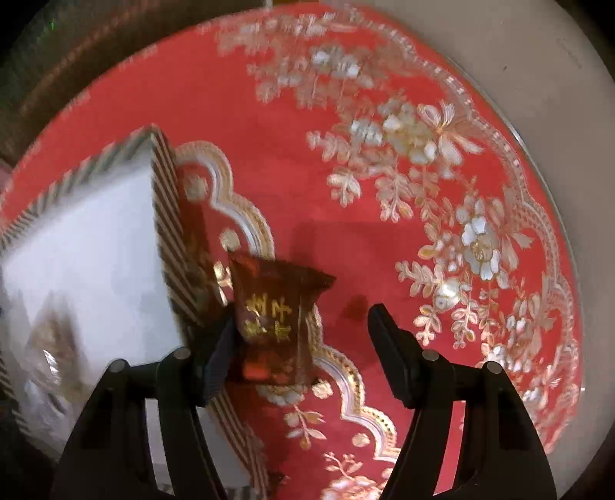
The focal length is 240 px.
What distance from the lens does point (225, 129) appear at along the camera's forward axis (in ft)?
0.492

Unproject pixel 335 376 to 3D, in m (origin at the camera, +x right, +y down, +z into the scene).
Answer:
(0.018, 0.074, 0.126)

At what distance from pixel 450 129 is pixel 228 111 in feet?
0.635

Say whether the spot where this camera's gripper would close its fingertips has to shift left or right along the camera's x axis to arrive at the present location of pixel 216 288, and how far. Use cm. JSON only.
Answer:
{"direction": "left", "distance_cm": 5.3}

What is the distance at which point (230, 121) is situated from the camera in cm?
15.2

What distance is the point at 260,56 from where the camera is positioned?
0.555 feet

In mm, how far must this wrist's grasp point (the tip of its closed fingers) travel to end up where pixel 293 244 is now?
42

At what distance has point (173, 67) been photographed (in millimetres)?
164

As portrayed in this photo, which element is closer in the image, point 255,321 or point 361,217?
point 255,321

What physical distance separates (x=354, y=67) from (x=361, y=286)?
199 mm

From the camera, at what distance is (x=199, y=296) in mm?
129

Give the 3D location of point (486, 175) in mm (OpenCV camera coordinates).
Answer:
(165, -69, 161)

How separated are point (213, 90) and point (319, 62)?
102mm

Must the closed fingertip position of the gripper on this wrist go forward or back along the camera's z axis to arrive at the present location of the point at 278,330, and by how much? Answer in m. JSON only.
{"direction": "back", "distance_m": 0.028}

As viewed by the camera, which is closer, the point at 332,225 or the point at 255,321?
the point at 255,321

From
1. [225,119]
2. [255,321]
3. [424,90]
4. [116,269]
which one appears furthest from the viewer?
[424,90]

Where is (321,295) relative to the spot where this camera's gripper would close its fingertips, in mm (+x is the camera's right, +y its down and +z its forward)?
(8, -12, 4)

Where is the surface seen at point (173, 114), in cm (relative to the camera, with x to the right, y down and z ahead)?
(-11.1, -11.5, 15.2)

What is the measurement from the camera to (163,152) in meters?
0.116

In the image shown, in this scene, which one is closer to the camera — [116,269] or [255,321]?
[255,321]

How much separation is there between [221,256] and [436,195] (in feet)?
0.502

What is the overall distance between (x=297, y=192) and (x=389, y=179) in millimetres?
65

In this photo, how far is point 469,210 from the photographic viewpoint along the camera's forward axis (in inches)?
5.99

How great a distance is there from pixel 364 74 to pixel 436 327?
222 mm

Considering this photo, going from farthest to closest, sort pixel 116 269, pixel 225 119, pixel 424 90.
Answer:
pixel 424 90, pixel 225 119, pixel 116 269

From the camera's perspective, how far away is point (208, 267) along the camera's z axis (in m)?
0.132

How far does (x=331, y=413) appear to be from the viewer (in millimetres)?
121
